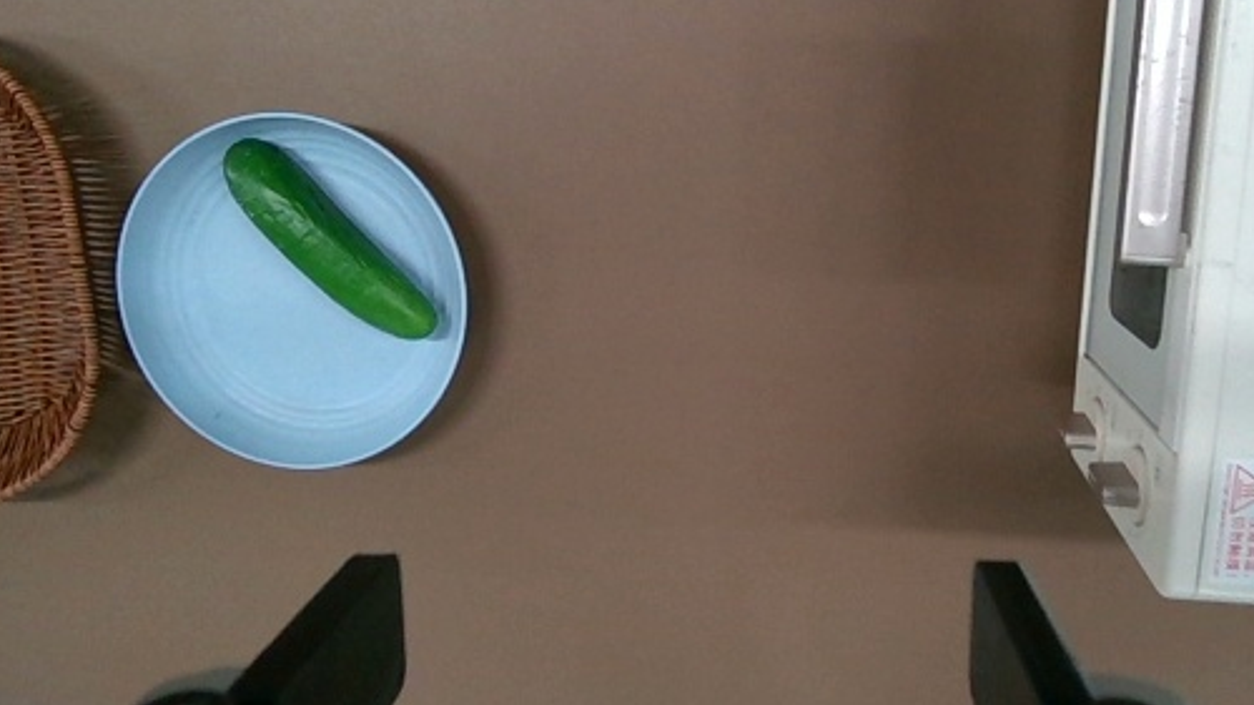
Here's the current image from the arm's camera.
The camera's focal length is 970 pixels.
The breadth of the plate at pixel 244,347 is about 220 millimetres.
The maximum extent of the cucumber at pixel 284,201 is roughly 160 millimetres.
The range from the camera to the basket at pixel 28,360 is 631 millimetres.
